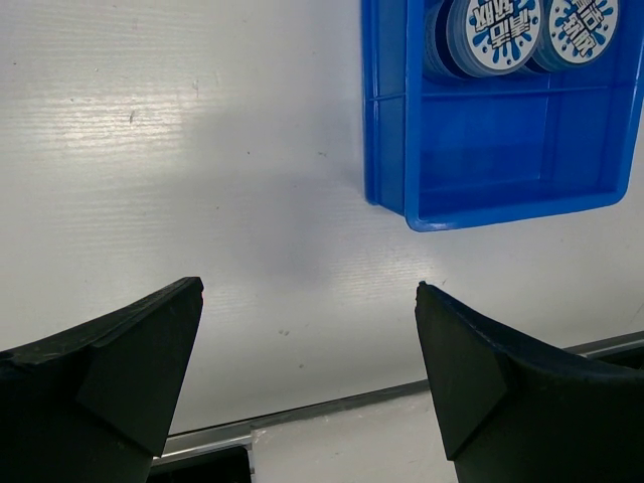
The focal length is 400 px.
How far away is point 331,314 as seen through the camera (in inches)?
14.38

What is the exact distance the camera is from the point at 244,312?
0.340m

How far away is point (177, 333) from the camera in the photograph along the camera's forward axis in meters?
0.127

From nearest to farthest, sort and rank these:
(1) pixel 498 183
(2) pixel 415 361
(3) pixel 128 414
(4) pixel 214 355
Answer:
(3) pixel 128 414 < (4) pixel 214 355 < (1) pixel 498 183 < (2) pixel 415 361

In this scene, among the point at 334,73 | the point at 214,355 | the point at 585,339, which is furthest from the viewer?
the point at 585,339

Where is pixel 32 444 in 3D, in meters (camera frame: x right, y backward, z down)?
(-0.049, -0.066, 0.034)

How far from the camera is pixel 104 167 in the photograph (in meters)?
0.280

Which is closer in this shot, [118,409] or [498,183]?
[118,409]

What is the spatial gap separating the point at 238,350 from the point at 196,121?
0.194 m

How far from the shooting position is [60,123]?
26.5cm

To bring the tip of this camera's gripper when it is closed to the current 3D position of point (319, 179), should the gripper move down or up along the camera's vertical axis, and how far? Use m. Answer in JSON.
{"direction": "up", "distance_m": 0.071}

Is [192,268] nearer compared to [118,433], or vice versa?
[118,433]

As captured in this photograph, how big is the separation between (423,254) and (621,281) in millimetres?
278

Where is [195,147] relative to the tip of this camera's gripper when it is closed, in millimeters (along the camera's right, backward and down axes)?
(-88, -144, -90)

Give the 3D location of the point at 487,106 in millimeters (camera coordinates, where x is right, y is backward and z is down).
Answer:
(147, -349, -124)

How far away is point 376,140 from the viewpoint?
0.305 m

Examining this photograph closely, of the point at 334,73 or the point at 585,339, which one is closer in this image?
the point at 334,73

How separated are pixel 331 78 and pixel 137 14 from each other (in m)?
0.141

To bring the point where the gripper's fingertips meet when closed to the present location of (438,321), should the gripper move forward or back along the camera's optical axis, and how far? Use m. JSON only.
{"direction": "back", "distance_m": 0.031}

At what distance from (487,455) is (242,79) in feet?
0.926

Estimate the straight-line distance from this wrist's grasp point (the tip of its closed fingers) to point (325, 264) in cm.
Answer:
20.0

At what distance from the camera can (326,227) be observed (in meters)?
0.341

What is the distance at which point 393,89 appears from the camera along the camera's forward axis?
10.21 inches

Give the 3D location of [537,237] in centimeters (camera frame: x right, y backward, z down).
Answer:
(22.6, -41.1, -0.8)

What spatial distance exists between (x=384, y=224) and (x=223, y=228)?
0.462 ft

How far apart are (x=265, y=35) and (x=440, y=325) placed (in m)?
0.257

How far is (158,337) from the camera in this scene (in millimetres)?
112
